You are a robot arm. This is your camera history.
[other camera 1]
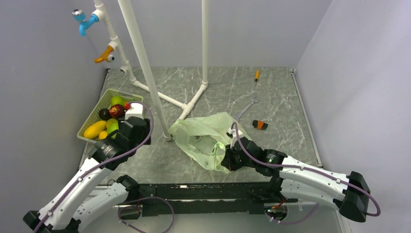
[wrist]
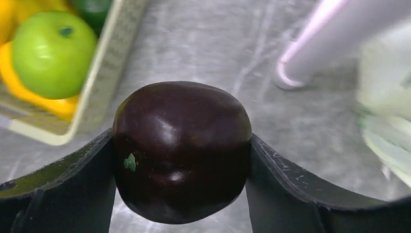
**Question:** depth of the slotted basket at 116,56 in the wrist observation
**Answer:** approximately 298 millimetres

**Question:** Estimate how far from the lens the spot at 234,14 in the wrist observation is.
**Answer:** approximately 331 millimetres

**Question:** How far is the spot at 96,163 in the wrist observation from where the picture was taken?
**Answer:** approximately 103 millimetres

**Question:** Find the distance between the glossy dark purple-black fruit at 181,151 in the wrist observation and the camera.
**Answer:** approximately 110 millimetres

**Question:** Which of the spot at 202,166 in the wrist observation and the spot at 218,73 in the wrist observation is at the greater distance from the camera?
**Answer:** the spot at 218,73 in the wrist observation

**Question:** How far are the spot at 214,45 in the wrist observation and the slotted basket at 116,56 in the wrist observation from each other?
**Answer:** approximately 114 millimetres

